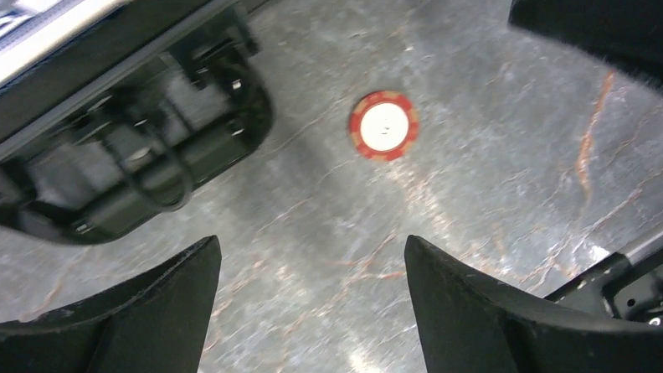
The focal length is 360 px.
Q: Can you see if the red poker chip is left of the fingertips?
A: No
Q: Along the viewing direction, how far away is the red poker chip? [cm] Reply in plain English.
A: 20.7 cm or so.
